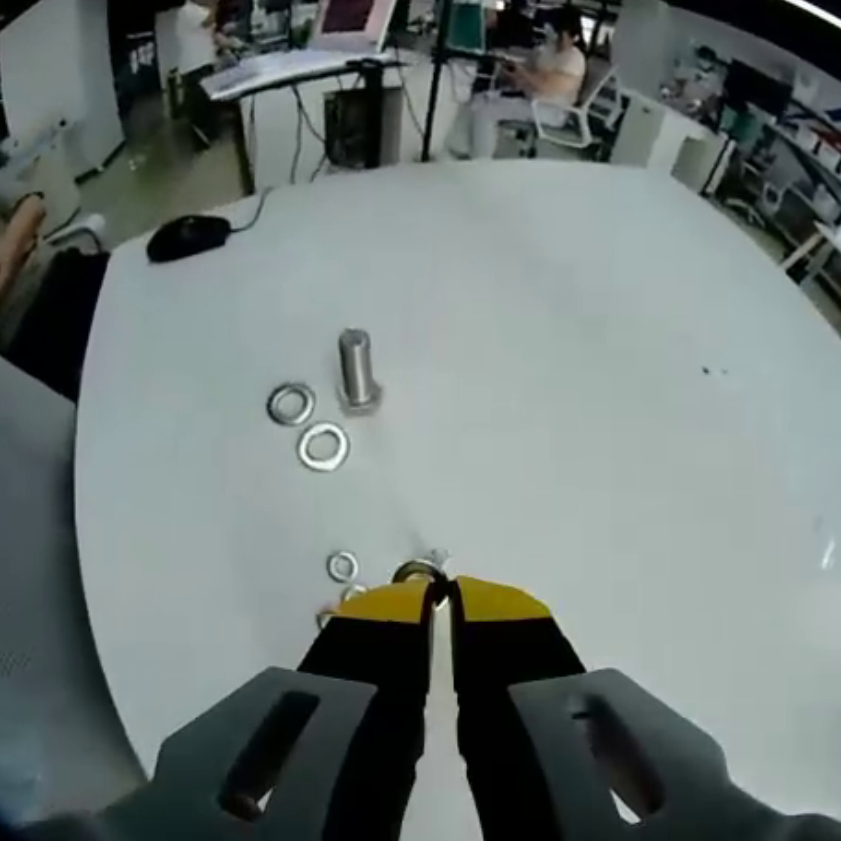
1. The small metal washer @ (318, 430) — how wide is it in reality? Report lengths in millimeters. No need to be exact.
36 mm
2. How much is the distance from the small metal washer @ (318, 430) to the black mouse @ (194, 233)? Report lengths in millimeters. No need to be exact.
302 mm
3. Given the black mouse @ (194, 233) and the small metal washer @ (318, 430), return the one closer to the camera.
the small metal washer
